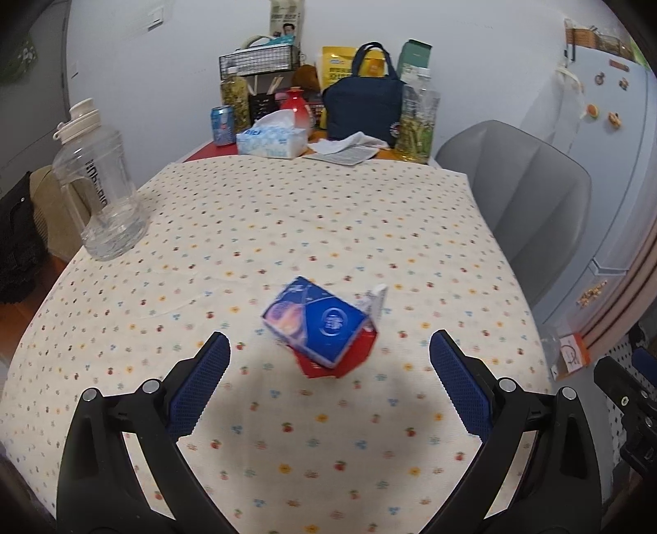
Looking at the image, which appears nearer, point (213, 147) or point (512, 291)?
point (512, 291)

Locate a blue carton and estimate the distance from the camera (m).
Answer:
(318, 323), 0.191 m

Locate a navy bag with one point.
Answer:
[361,107]

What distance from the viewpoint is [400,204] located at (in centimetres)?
37.7

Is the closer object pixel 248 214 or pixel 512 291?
pixel 512 291

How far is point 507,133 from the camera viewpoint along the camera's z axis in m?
0.507

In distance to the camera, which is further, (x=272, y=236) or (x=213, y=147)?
(x=213, y=147)

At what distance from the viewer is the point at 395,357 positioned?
19.4cm

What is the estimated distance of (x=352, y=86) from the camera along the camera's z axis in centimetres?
50.7

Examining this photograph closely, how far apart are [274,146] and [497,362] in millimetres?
514

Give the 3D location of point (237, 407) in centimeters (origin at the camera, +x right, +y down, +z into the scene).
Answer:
(-6.7, 10.7, 15.6)

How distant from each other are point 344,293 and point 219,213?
0.741 feet

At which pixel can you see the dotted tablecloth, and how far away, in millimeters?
(288,230), 312 millimeters

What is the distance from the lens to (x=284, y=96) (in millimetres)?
700

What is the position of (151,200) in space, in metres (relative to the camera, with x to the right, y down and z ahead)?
(-0.334, -0.118, 0.383)

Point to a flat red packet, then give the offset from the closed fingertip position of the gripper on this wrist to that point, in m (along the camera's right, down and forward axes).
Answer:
[345,364], offset (0.014, 0.043, 0.052)

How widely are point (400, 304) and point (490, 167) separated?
58.2 centimetres

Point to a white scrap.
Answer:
[378, 298]

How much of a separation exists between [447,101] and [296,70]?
57.1 cm

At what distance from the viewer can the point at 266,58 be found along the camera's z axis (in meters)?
0.592

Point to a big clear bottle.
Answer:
[99,185]

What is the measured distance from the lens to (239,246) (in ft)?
0.948

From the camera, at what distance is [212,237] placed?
0.301 meters
